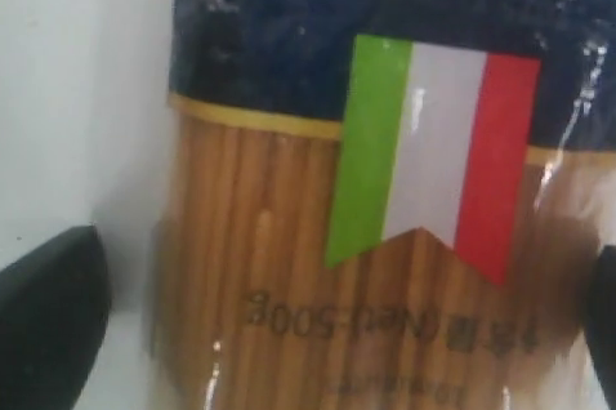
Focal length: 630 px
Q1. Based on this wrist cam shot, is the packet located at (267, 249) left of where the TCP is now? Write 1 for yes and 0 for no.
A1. 1

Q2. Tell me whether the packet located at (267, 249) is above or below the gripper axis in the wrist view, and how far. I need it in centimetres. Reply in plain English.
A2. 2.2 centimetres up in the wrist view.

